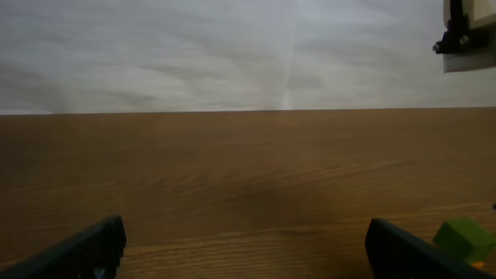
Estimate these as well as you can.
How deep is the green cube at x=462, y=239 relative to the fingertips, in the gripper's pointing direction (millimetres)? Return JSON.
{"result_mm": 103}
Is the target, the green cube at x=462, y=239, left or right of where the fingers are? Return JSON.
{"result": "right"}
